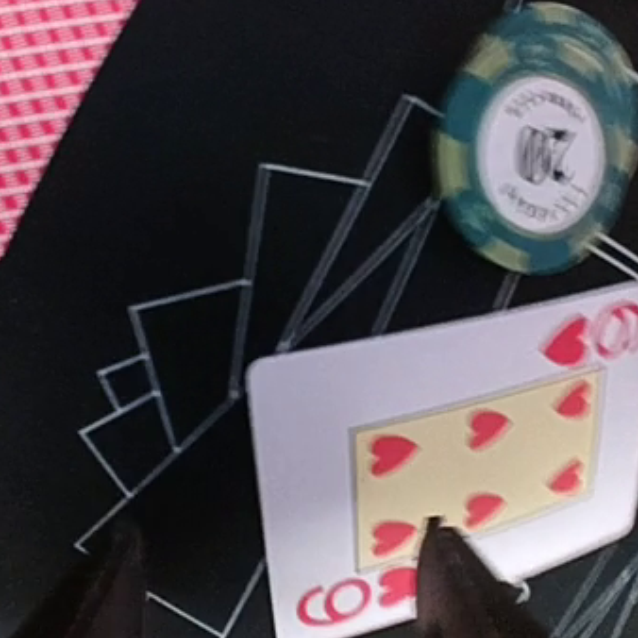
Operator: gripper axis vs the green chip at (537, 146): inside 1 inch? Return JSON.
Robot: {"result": false}
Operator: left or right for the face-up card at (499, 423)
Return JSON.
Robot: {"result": "right"}
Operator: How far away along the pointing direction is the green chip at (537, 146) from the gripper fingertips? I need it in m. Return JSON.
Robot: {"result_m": 0.035}
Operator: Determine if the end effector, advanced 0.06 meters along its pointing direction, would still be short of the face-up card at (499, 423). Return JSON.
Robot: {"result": false}
